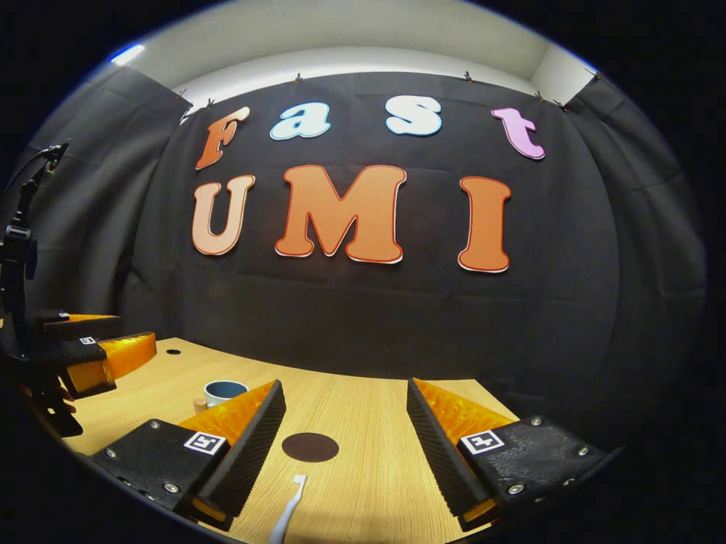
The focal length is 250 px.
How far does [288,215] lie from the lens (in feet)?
2.259

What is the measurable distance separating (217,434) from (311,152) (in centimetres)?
83.7

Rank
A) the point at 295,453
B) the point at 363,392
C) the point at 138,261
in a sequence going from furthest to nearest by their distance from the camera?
the point at 138,261 → the point at 363,392 → the point at 295,453

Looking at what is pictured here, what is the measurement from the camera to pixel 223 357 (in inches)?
25.51

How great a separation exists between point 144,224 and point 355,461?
120.2 cm

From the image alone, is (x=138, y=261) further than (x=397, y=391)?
Yes

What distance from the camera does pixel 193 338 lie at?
726mm

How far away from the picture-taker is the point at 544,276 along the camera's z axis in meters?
0.580

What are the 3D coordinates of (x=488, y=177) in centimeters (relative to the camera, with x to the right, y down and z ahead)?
(39.1, -32.9, 62.6)

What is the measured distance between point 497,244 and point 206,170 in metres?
1.121

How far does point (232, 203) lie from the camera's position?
0.731 m

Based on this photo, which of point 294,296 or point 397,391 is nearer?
point 397,391

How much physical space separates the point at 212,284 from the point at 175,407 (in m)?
0.527

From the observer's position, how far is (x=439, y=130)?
659mm

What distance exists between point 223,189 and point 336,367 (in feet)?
2.663

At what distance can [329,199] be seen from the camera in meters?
0.670

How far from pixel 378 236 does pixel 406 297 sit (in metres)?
0.201

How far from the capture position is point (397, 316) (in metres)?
0.642

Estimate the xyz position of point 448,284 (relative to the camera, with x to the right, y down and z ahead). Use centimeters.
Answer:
(23.2, 3.7, 62.6)

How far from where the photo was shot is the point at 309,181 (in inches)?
26.92

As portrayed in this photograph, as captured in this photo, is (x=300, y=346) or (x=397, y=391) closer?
(x=397, y=391)

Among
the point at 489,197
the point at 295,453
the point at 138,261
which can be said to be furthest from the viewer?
the point at 138,261

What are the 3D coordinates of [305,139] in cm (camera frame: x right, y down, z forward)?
(-19.2, -53.2, 71.7)
